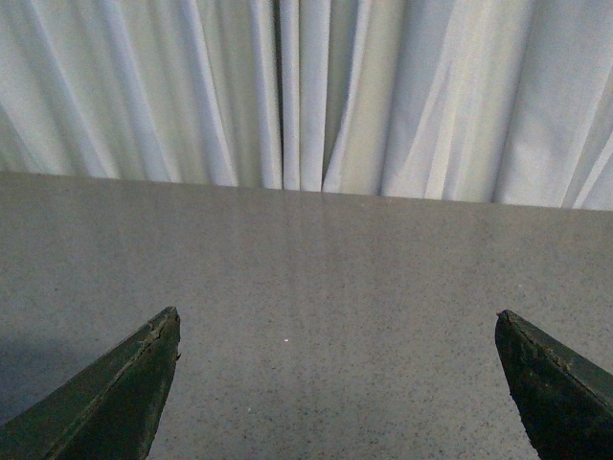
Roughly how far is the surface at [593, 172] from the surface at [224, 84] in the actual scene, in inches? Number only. 22.8
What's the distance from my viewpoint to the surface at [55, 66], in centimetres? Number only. 65.9
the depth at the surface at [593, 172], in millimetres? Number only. 546
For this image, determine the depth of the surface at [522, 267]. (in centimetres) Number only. 48.3
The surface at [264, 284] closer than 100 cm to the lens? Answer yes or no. yes
